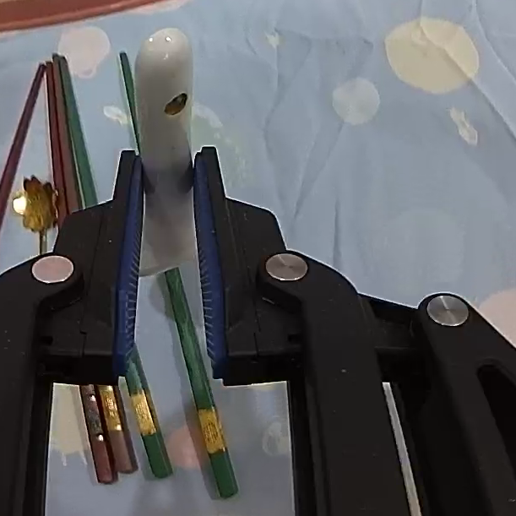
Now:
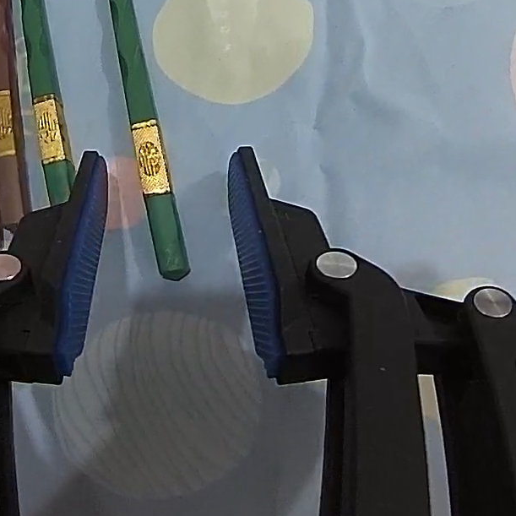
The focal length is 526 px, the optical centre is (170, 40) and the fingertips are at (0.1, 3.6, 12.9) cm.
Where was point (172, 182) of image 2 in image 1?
[226, 443]
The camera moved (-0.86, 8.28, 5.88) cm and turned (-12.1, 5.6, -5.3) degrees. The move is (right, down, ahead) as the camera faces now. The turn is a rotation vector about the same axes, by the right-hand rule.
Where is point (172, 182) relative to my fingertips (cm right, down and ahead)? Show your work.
In image 1: (226, 443)
Lens distortion: too large to triangulate
Depth by eye ~ 12.9 cm
Right of the camera = (x - centre x) * depth / focal length = (172 - 170) * 12.9 / 526 = 0.0 cm
Down from the camera = (y - centre y) * depth / focal length = (182 - 40) * 12.9 / 526 = 3.5 cm
From the fingertips = (right, down, depth) - fingertips = (0.0, 3.5, 12.9) - (0.1, 3.6, 12.9) = (-0.1, -0.1, 0.0) cm
Would closing now pinch that exact spot? yes
